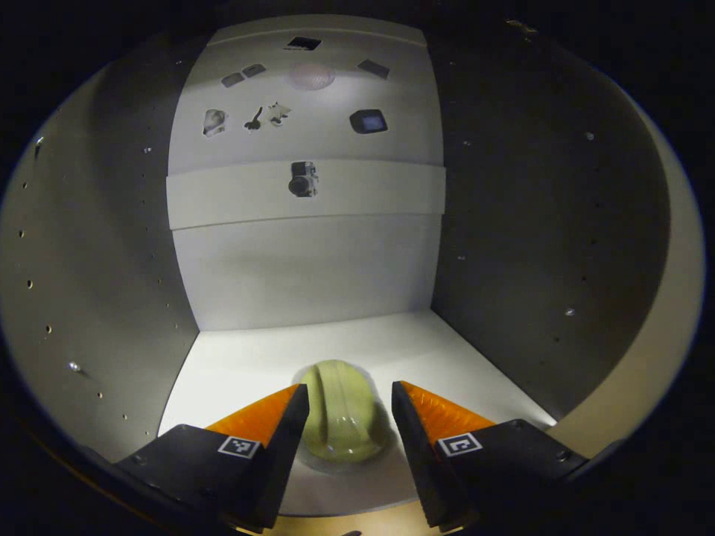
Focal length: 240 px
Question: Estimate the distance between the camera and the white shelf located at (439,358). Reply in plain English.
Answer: Measured from the camera, the white shelf located at (439,358) is 10.2 in away.

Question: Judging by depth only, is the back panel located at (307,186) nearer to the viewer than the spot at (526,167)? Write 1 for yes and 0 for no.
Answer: 0

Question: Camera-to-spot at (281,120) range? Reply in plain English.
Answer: From where the picture was taken, the spot at (281,120) is about 8.6 in away.

